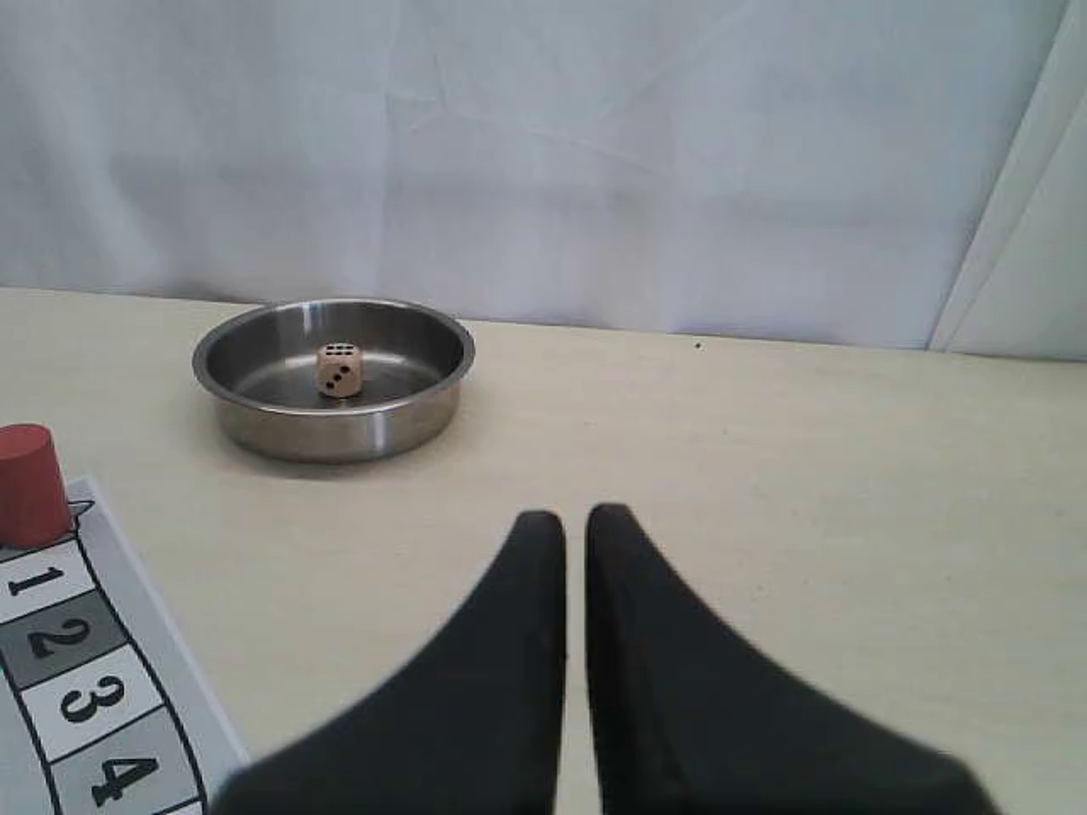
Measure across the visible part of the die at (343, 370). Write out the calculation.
Real size ≈ 2.9 cm
Opposite edges: (316, 370), (360, 370)
Apparent size = 360 - 316 = 44 px
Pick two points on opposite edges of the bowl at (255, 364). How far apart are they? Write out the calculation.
Real size ≈ 15.6 cm
Opposite edges: (199, 381), (461, 381)
Apparent size = 461 - 199 = 262 px
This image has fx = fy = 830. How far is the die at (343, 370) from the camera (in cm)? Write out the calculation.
Depth = focal length · real size / apparent size = 830 · 2.9 / 44 = 54.7 cm
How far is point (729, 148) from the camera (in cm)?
63.6
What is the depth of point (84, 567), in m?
0.42
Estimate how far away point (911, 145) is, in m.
0.63
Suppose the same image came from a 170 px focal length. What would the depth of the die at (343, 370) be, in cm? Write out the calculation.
Depth = focal length · real size / apparent size = 170 · 2.9 / 44 = 11.2 cm
